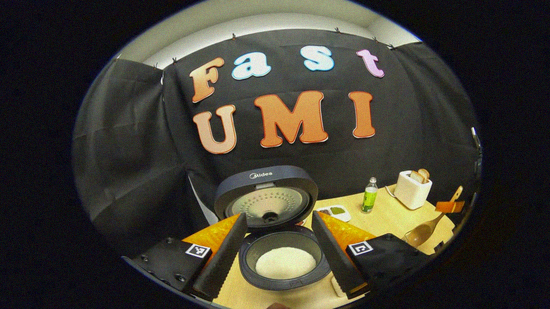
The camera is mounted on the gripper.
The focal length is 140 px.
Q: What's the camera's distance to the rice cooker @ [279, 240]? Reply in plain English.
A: It's 35.4 centimetres away.
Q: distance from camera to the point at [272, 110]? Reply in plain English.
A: Depth: 69.0 centimetres.
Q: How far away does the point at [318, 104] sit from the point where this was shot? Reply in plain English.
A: Maybe 64.1 centimetres.
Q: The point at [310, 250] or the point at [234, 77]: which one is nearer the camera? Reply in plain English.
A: The point at [310, 250].
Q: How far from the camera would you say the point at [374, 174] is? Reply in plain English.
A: Roughly 67.3 centimetres.
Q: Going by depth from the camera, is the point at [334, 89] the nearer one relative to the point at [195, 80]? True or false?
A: True.
